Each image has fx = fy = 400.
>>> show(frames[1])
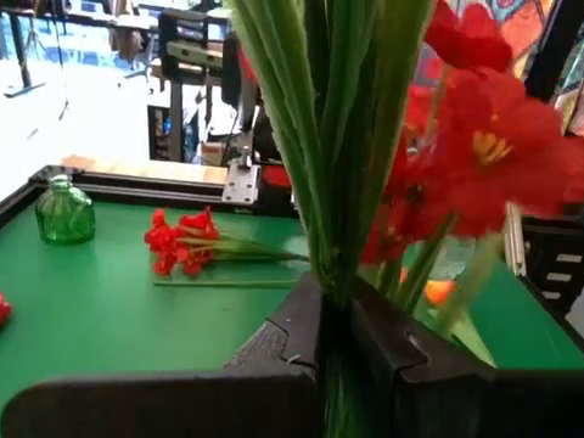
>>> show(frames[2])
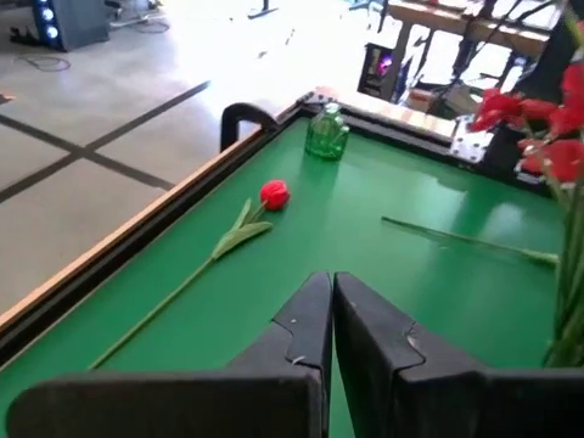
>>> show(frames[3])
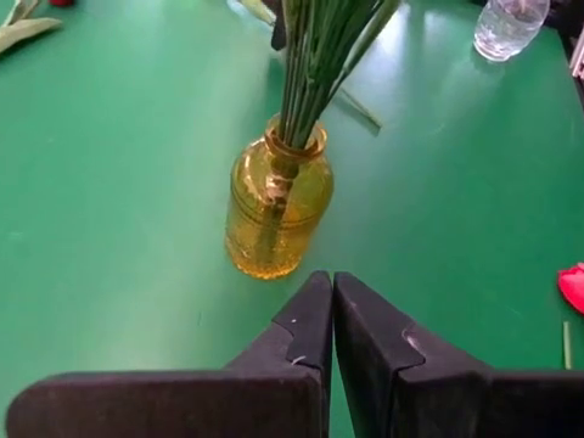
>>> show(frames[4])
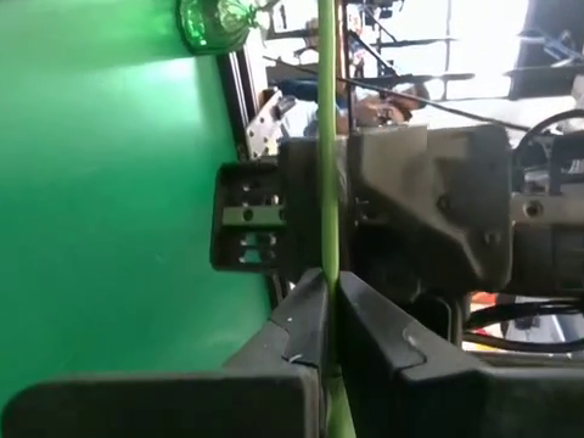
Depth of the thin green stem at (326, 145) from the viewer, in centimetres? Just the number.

10.9

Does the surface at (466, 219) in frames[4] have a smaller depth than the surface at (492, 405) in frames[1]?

nope

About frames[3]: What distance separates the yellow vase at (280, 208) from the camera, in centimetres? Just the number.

23.4

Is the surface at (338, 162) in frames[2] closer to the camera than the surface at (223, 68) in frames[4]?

nope

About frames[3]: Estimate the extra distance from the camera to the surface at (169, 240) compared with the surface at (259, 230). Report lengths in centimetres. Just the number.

5.3

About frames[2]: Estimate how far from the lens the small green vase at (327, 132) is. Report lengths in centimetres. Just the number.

62.2

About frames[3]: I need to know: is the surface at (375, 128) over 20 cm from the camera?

yep

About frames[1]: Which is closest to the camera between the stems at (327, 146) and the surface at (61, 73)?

stems at (327, 146)

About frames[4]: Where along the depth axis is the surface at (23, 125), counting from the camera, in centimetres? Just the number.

22.4

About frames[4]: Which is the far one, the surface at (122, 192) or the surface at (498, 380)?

surface at (122, 192)

